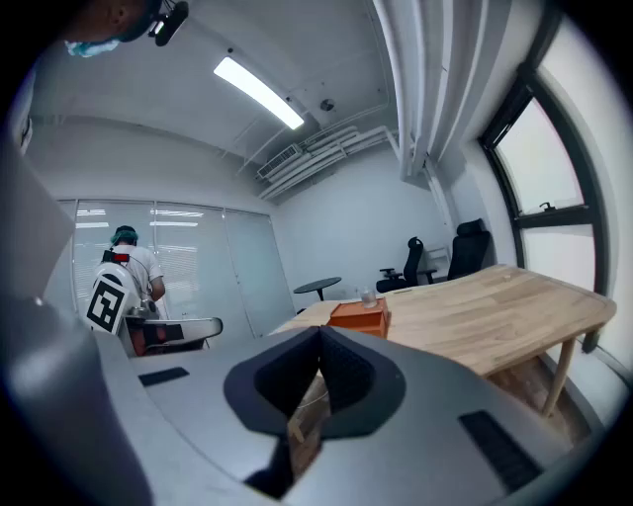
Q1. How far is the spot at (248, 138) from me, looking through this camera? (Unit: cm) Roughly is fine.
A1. 208 cm

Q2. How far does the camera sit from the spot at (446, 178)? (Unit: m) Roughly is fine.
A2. 1.54 m

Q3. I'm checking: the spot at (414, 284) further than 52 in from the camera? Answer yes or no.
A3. yes

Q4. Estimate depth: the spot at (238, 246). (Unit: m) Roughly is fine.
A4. 2.36 m

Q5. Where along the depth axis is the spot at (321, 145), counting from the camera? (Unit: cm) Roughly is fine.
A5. 227 cm

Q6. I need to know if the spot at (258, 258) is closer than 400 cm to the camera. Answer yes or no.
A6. yes

